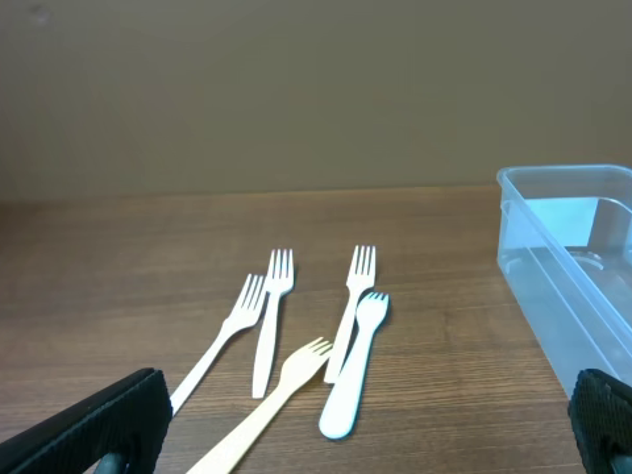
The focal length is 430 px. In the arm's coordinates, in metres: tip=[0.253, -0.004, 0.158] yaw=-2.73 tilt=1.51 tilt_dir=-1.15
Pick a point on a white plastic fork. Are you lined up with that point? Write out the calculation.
White plastic fork: pixel (242, 320)
Going straight down, the gripper lands: below the picture
Gap right in the picture: about -0.119 m
Gap up in the picture: about 0.224 m
Picture right, in the arm's axes = (cos(yaw), sin(yaw)) = (cos(-2.73), sin(-2.73)) = (-0.916, -0.400)
Picture up, in the arm's axes = (-sin(yaw), cos(yaw)) = (0.400, -0.916)
Move = gap right * picture right + gap up * picture up = -0.119 * (-0.916, -0.400) + 0.224 * (0.400, -0.916) = (0.199, -0.158) m
Goal = tip + move = (0.253, -0.004) + (0.199, -0.158) = (0.452, -0.162) m
Distance to move = sqrt(0.199^2 + (-0.158)^2) = 0.254 m
Lined up (within 0.02 m)? 0.254 >= 0.02, so no
